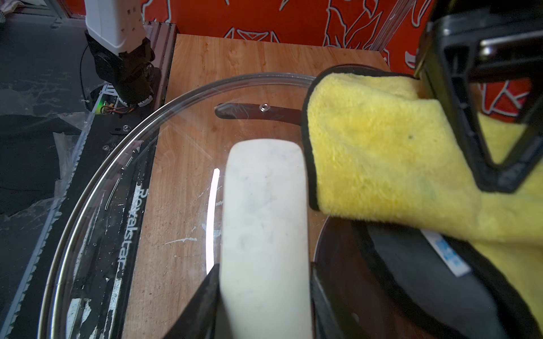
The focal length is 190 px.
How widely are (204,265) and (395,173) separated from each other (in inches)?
11.73

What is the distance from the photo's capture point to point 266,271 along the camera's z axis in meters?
0.09

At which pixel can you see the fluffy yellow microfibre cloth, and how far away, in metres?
(382, 152), 0.112 metres

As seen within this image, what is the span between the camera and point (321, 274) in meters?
0.09

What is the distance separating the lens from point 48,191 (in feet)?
1.05

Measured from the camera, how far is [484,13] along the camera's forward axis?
0.10m

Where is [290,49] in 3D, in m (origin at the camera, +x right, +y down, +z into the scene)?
(0.083, -0.360, 0.632)

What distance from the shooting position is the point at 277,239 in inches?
3.62

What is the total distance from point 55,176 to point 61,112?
0.15m

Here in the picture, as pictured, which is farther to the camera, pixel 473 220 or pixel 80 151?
pixel 80 151

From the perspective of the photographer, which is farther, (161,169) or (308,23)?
(308,23)

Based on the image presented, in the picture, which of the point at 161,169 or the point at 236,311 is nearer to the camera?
the point at 236,311

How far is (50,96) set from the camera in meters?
0.41

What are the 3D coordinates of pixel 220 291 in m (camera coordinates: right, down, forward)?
(-0.019, 0.050, 0.081)

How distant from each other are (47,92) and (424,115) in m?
0.66

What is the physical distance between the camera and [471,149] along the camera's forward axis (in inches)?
3.93

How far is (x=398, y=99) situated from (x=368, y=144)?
0.118 feet

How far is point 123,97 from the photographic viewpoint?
1.266 feet
